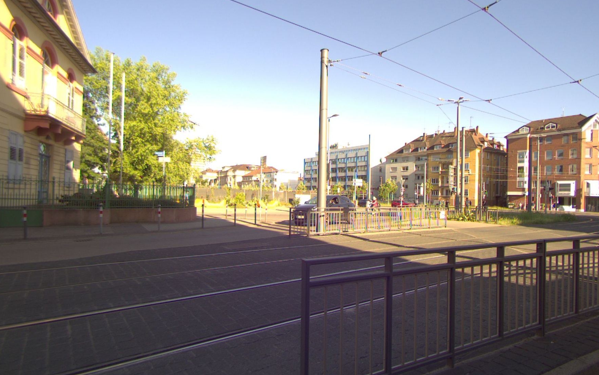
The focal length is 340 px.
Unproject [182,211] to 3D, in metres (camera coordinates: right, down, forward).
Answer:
(-5.83, 1.18, 16.76)

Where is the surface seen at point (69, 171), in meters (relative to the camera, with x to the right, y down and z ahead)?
(-13.10, -0.84, 19.16)

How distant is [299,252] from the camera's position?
8082mm

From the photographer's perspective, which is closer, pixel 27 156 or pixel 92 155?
pixel 27 156

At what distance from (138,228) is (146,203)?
3578 millimetres

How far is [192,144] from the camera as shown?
194 feet

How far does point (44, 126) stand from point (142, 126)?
35.5 metres

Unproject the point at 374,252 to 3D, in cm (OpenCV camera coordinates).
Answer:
(178, 149, 794)

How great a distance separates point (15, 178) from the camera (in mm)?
13978

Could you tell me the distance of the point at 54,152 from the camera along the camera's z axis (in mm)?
17592

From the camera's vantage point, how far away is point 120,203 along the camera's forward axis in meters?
14.9

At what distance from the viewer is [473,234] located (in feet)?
42.0

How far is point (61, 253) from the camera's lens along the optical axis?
300 inches

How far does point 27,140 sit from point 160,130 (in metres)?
41.3

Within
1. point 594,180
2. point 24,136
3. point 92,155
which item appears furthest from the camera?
point 594,180

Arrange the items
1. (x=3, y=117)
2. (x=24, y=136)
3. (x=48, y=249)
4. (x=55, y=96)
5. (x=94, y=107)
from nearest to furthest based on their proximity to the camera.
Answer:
1. (x=48, y=249)
2. (x=3, y=117)
3. (x=24, y=136)
4. (x=55, y=96)
5. (x=94, y=107)

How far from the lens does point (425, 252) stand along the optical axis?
8.21 m

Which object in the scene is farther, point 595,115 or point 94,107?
point 595,115

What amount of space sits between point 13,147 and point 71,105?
271 inches

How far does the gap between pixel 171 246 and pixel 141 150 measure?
4653cm

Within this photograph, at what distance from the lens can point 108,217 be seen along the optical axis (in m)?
14.5

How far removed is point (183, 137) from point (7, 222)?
46.4 metres

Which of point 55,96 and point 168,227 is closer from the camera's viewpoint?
point 168,227
